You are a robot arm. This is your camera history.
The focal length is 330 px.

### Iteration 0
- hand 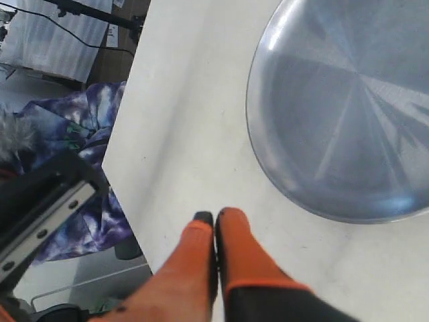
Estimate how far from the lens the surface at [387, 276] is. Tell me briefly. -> Around 24.7cm.
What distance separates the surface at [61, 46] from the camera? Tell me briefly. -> That's 193.5cm.
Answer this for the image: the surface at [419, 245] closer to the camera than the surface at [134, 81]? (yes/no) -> Yes.

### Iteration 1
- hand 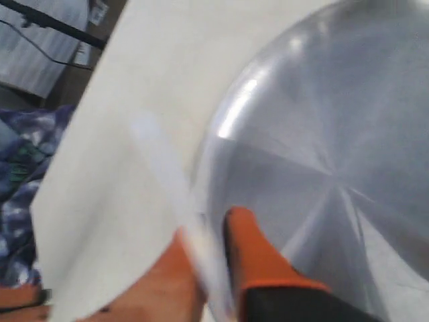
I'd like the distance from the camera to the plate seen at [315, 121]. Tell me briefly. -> The camera is 23.8cm from the plate seen at [315, 121].
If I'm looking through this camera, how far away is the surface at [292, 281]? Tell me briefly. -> Roughly 7.2cm from the viewpoint.
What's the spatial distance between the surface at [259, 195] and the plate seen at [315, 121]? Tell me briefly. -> Straight line: 7.0cm.
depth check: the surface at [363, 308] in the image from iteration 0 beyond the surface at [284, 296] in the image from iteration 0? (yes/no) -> Yes.
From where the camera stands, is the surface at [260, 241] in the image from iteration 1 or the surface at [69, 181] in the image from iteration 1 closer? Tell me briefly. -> The surface at [260, 241] in the image from iteration 1 is closest.
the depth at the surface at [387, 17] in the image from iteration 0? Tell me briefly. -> Close to 26.9cm.
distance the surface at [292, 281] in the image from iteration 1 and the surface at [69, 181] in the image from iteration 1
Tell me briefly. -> Roughly 57.7cm.
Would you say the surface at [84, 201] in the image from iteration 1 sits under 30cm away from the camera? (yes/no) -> No.
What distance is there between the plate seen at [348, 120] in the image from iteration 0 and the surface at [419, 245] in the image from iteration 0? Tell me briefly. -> Roughly 10.9cm in a straight line.
